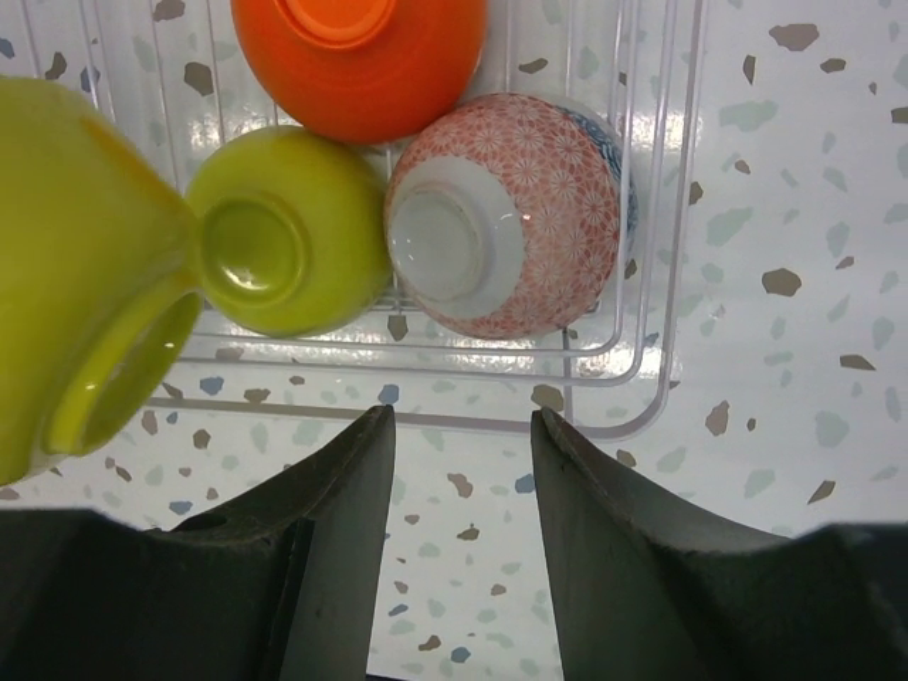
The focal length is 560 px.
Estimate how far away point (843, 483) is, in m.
0.309
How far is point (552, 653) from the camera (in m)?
0.376
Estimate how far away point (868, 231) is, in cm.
27.2
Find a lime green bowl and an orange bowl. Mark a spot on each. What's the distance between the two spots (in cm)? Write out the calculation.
Lime green bowl: pixel (291, 254), depth ≈ 24.8 cm
Orange bowl: pixel (363, 71), depth ≈ 21.9 cm
Gap across the image ≈ 7.7 cm
Depth gap = 24.8 - 21.9 = 2.9 cm
Straight-line distance = √(gap across the image² + depth gap²) = √(7.7² + 2.9²) = 8.2 cm
